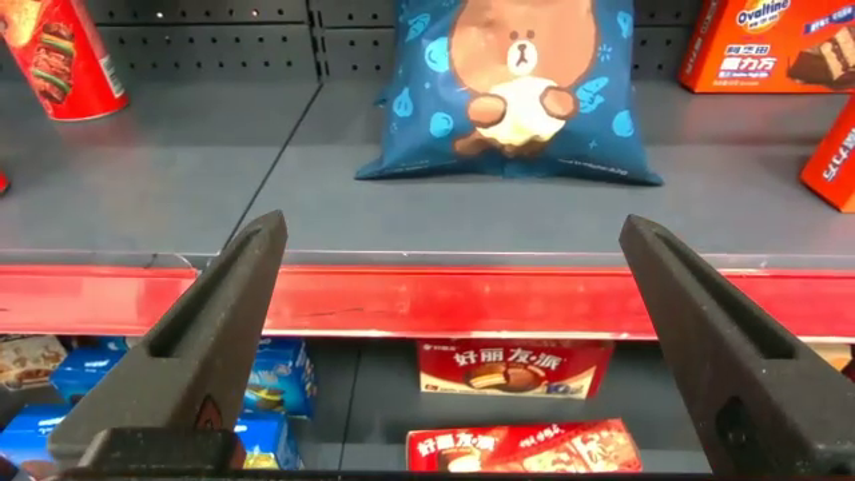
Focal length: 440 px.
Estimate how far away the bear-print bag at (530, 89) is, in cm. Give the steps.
Physical size ≈ 16.1 cm
Opposite edges: (387, 87), (631, 92)
Size in the image = √((631 - 387)² + (92 - 87)²) = 244 px
Depth = focal length · physical size / size in the image = 440 · 16.1 / 244 = 29.0 cm
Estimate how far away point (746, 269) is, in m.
0.248
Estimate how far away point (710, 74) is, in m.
0.439
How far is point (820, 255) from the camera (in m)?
0.246
